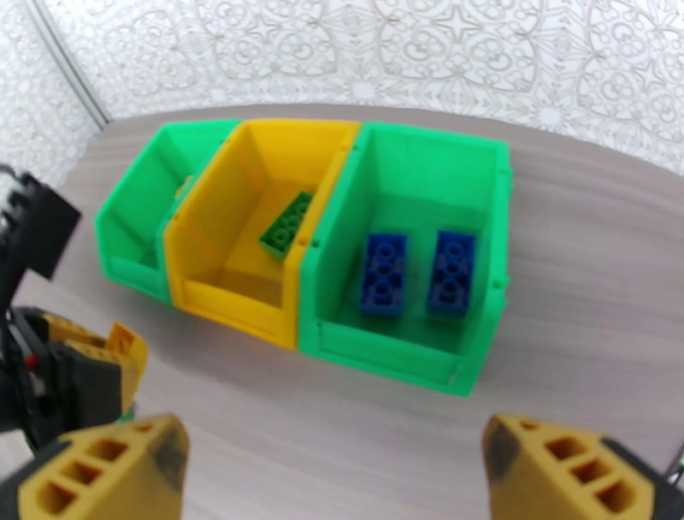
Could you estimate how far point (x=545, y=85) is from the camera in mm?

321mm

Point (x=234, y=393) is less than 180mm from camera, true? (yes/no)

no

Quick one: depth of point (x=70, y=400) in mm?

136mm

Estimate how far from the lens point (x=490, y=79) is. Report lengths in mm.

349mm

